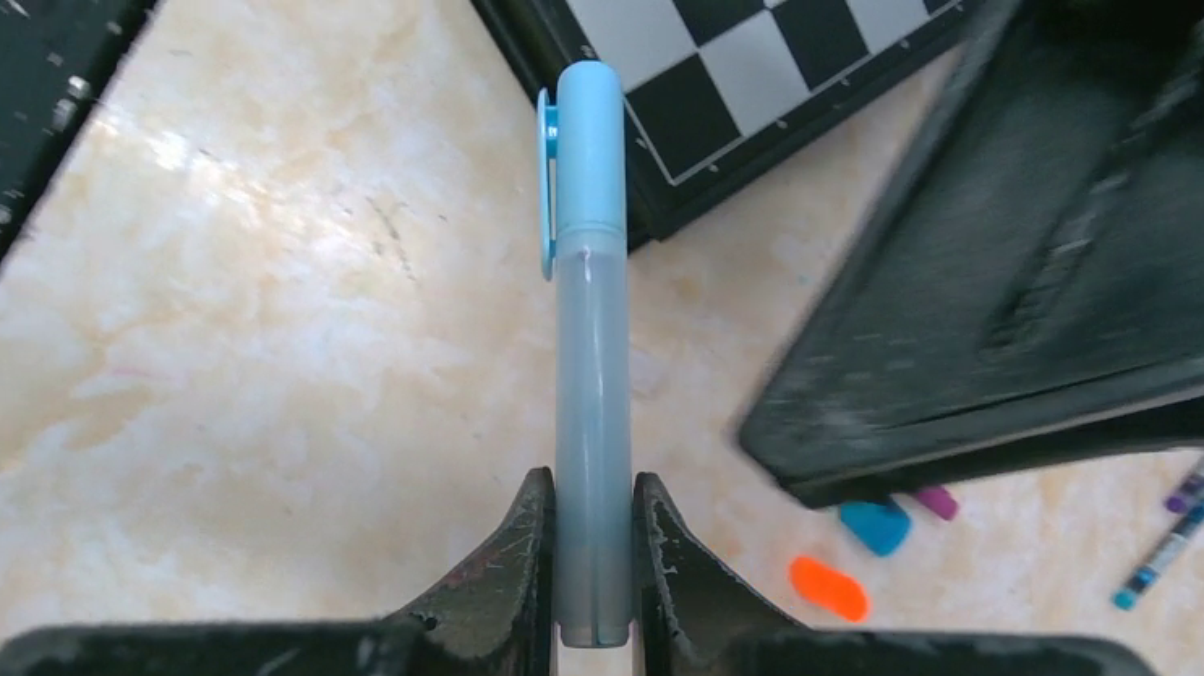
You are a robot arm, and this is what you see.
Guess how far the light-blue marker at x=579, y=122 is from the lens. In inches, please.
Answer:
5.5
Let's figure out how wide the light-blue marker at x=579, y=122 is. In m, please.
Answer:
0.013
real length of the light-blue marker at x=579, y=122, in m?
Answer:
0.114
